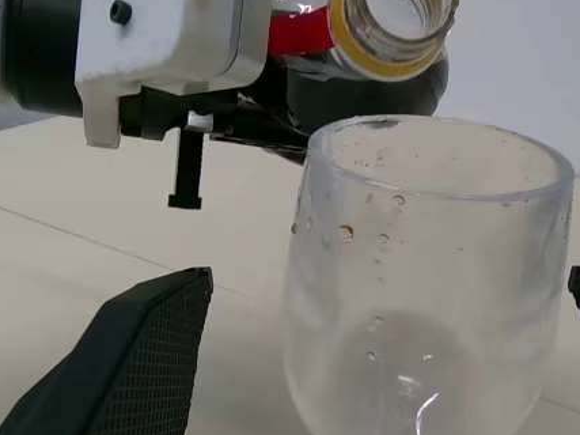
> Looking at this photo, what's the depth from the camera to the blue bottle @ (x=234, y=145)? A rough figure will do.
There isn't a blue bottle in this view.
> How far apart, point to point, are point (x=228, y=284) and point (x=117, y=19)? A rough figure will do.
271 millimetres
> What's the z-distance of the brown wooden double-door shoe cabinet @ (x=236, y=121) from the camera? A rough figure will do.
I can't tell, because I don't see any brown wooden double-door shoe cabinet.
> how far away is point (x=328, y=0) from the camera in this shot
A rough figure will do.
143 millimetres
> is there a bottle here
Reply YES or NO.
YES
